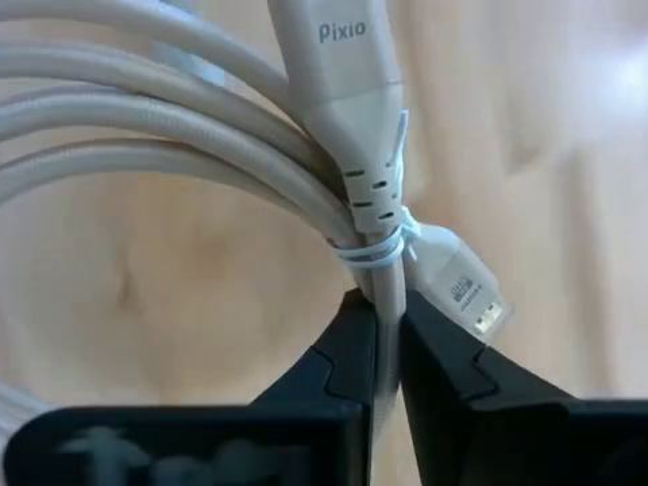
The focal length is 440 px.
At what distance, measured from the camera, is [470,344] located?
0.245 ft

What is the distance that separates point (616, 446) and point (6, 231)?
209mm

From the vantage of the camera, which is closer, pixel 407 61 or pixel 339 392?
pixel 339 392

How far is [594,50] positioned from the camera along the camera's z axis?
21.0 centimetres

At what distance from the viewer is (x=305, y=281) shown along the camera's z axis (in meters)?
0.204

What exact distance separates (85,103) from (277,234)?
118 mm

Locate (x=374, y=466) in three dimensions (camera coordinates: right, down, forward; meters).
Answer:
(0.027, 0.115, 0.224)

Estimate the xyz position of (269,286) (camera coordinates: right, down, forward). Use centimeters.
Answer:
(-2.4, 2.0, 20.1)

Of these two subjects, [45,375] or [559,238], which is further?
[559,238]

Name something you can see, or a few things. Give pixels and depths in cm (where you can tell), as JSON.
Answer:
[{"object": "thin tie", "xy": [370, 253]}, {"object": "coiled white USB cable", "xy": [126, 150]}, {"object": "Pixio connector", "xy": [343, 81], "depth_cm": 8.0}, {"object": "USB plug", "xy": [469, 296]}]

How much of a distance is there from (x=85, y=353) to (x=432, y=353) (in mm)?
170

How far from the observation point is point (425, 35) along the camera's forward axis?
0.191 metres

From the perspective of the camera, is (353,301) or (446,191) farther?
(446,191)

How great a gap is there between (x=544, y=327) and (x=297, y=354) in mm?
134

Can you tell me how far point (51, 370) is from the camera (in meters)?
0.190

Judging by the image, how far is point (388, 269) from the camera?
0.092 meters

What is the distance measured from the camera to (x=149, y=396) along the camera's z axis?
0.198 metres

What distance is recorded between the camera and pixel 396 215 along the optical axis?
9.0 cm
